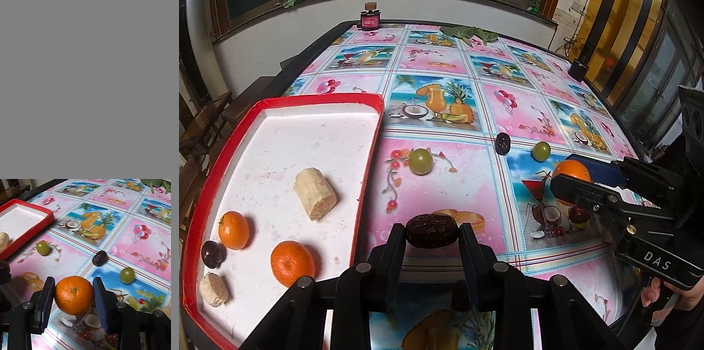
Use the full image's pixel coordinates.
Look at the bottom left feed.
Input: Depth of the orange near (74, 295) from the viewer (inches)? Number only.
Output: 4.0
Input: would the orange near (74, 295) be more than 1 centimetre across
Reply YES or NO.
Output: YES
